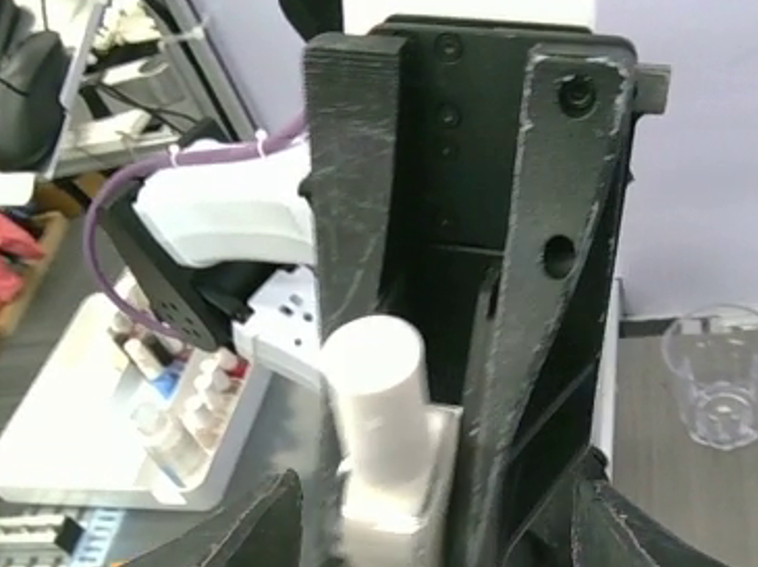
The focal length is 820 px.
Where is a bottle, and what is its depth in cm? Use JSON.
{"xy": [175, 449], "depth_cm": 70.9}
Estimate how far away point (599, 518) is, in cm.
12.1
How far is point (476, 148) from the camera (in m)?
0.188
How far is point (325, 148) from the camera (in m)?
0.179
